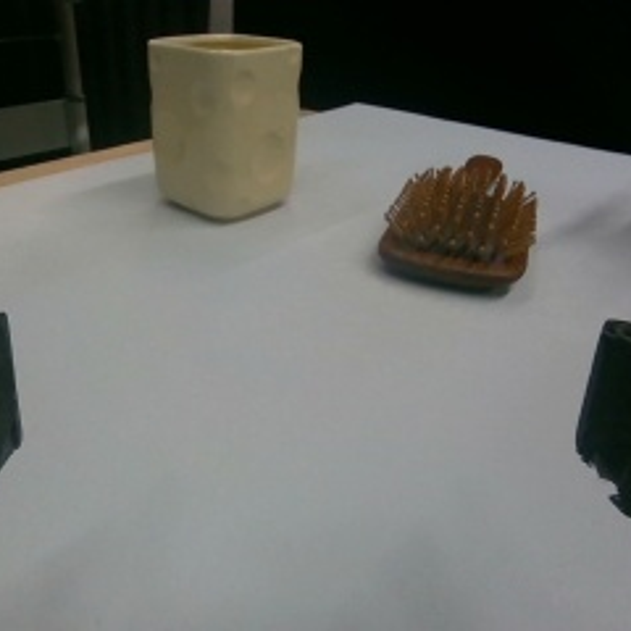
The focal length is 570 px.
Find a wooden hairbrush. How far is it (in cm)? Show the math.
Location: (458, 235)
Edge pixels: (392, 205), (531, 233)
Size in pixels = √((531 − 392)² + (233 − 205)²) = 142 px
True size ≈ 8.3 cm
Depth = focal length × true size ÷ size in pixels = 570 × 8.3 ÷ 142 = 33.3 cm
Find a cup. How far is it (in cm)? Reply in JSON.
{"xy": [222, 74], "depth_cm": 34.1}
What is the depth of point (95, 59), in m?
1.957
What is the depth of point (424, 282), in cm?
32.8
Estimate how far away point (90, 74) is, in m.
1.971
